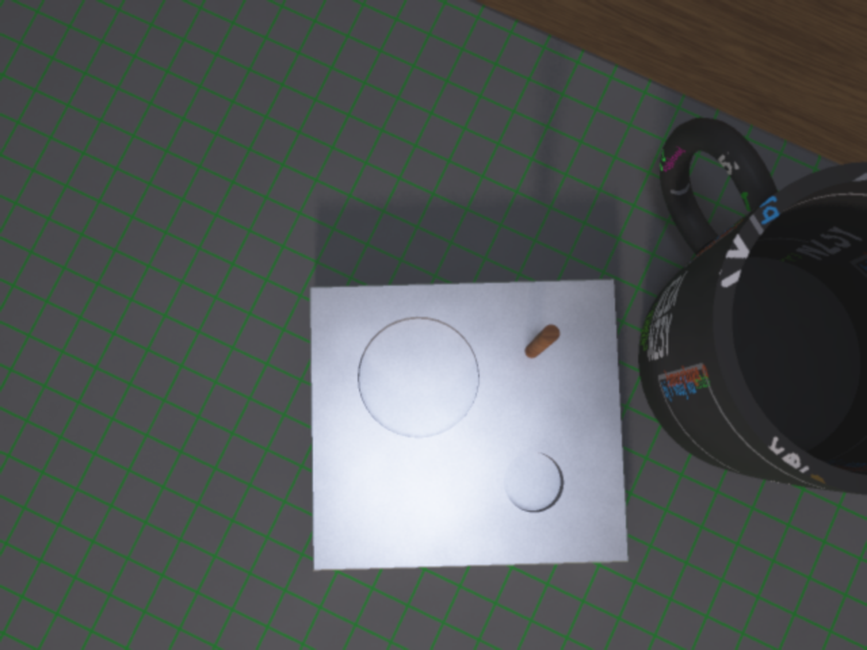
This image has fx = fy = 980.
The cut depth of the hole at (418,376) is 0.7 cm.
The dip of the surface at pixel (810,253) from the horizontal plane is 88 deg.
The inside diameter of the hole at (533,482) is 2.1 cm.
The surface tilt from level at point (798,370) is 0 deg.
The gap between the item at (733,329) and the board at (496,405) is 0.9 cm.
